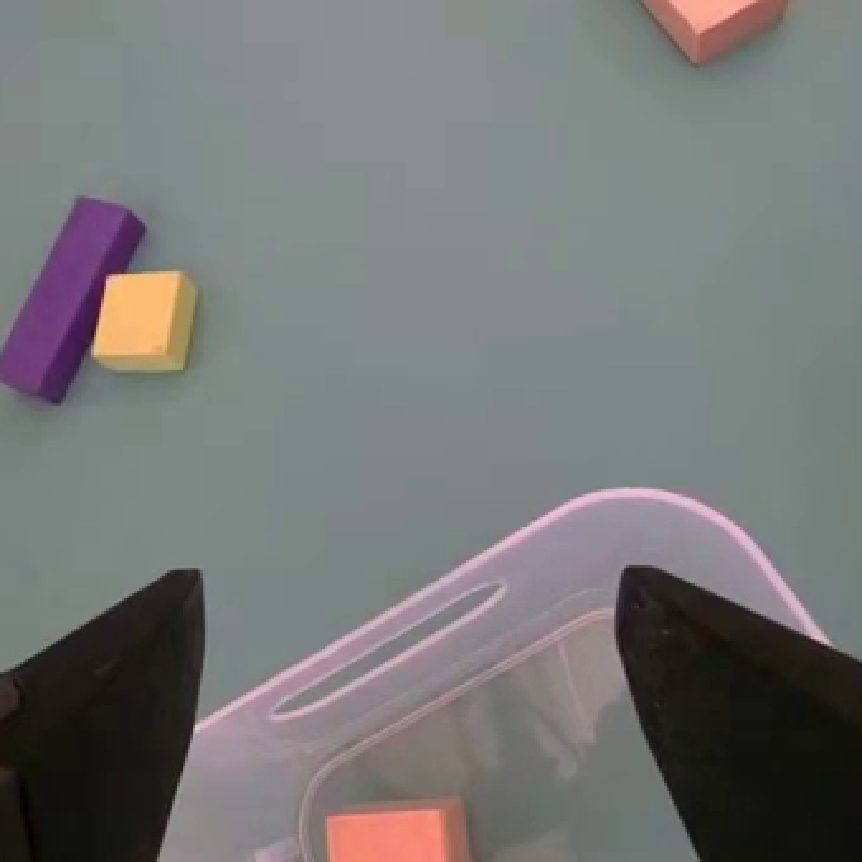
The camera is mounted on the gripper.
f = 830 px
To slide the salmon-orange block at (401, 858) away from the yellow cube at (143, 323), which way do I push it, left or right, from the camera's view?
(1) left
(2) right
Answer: 2
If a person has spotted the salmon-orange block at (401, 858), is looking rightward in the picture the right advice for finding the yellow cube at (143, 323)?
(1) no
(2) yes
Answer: 1
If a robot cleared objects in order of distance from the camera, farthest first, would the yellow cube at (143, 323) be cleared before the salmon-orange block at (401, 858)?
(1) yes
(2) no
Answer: 1
